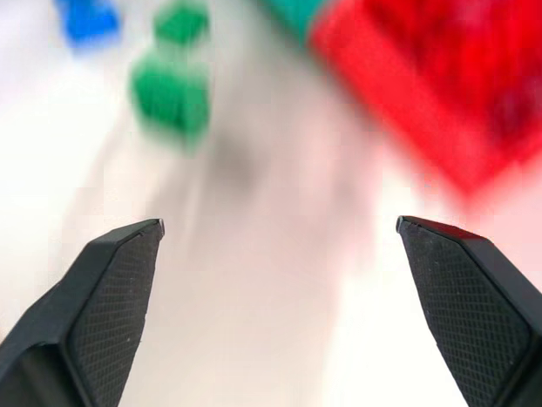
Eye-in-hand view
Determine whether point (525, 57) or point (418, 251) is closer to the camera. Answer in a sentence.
The nearer one is point (418, 251).
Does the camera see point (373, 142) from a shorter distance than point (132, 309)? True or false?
False.
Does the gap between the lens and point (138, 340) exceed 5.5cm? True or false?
True.
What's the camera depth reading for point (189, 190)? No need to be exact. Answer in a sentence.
The depth is 17cm.
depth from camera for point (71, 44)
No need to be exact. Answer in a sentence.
It's about 21cm away.
